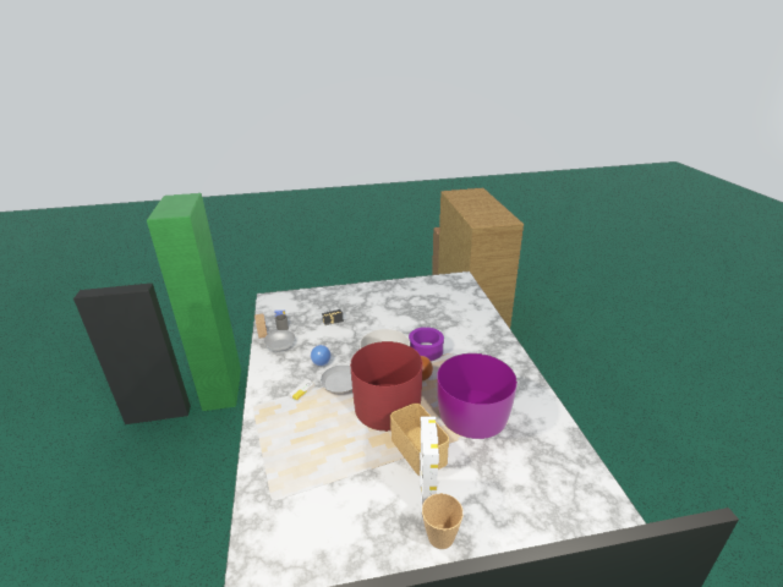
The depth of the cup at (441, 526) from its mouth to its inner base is 7.4 cm.
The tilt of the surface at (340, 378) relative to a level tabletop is 1°.
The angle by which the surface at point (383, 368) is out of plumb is 1°.
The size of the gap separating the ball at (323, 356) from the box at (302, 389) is 6.0 cm.
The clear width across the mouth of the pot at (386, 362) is 16.5 cm.
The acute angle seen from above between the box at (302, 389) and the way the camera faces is 33°.
